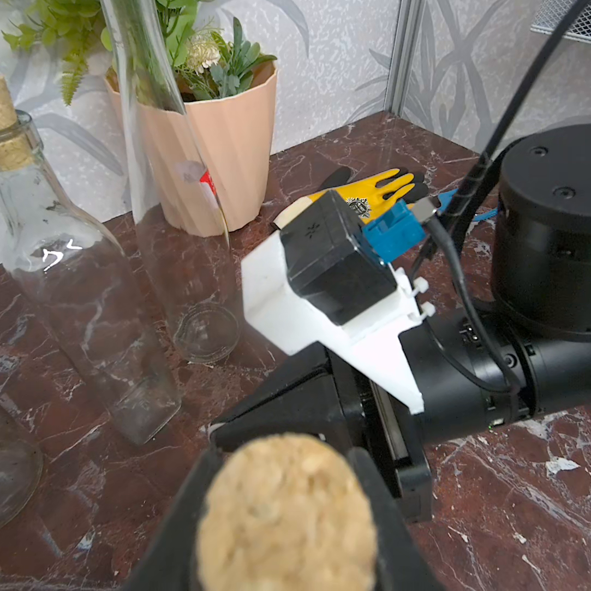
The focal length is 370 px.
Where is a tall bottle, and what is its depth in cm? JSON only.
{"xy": [180, 224], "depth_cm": 27.0}
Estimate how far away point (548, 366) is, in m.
0.160
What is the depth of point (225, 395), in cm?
35.5
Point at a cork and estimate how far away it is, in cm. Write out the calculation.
Pixel: (286, 528)
Endpoints: (206, 512), (371, 512)
Size in pixels = 371 − 206 = 165 px
Physical size ≈ 3.0 cm
Distance = focal length × physical size ÷ size in pixels = 370 × 3.0 ÷ 165 = 6.7 cm
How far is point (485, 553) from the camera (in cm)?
26.8
